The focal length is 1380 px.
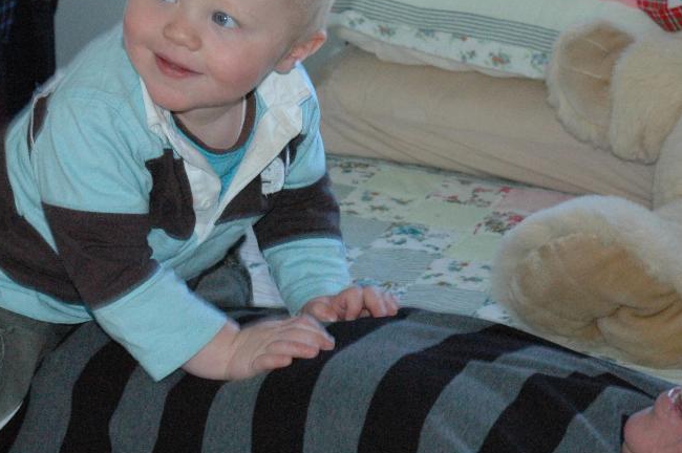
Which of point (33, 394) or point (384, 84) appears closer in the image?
point (33, 394)

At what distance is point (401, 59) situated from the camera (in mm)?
2171

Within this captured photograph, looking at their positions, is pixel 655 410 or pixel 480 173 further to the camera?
pixel 480 173

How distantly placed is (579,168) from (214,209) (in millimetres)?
797

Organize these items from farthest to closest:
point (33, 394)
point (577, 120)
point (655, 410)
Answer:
1. point (577, 120)
2. point (33, 394)
3. point (655, 410)

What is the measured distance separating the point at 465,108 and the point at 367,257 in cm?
35

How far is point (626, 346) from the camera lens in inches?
63.6

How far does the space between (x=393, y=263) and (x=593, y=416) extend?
694 mm

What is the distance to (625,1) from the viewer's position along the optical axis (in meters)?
1.98

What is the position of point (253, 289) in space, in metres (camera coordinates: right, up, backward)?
(-0.11, -0.08, -1.76)

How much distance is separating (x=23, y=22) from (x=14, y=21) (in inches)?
0.7

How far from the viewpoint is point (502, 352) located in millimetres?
1264

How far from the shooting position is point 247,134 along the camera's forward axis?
4.52ft

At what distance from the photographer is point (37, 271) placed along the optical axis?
1.37 m

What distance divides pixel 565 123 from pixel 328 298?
2.17 feet

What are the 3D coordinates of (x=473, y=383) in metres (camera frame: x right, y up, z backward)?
(0.11, -0.14, -1.19)

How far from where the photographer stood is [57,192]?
1256 millimetres

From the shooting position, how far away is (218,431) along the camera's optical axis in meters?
1.22

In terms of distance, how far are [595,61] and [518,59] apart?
167mm

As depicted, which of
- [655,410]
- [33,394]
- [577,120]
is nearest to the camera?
[655,410]

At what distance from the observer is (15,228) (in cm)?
136

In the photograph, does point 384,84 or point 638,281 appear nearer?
point 638,281

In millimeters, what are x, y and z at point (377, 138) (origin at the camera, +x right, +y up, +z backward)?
(57, 138, -2169)
